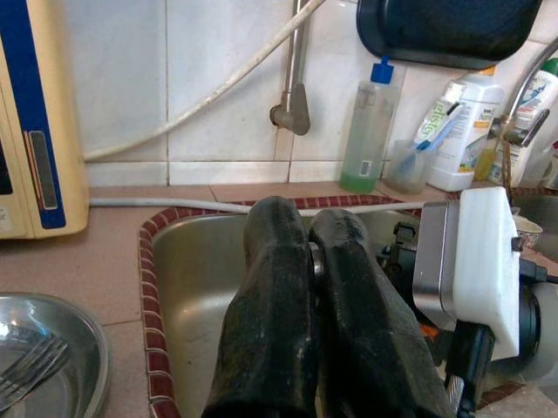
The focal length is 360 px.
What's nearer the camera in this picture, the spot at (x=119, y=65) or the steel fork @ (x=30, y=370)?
The steel fork @ (x=30, y=370)
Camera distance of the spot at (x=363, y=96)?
21.0 inches
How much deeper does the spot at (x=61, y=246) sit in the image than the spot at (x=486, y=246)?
8.6 inches
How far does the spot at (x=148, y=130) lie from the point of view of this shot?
18.3 inches
